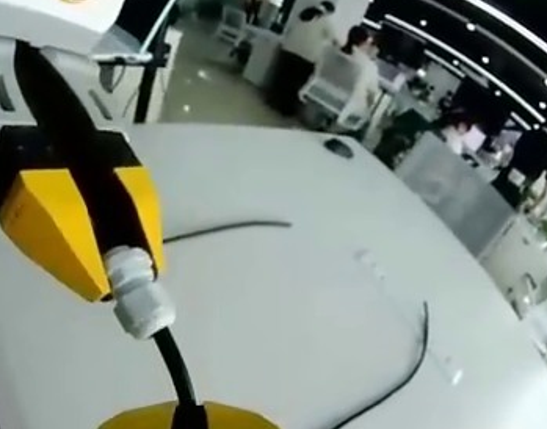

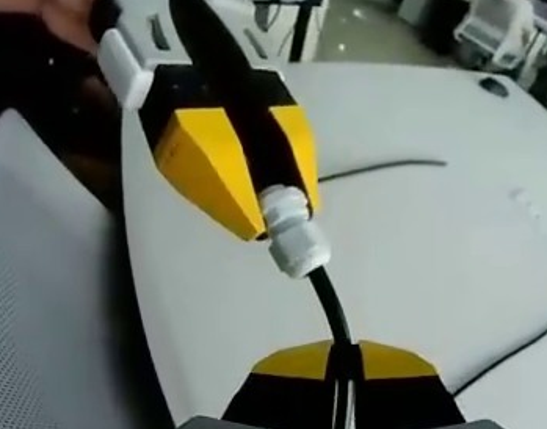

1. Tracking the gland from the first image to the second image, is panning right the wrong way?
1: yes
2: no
2
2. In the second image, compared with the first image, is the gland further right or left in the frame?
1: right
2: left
1
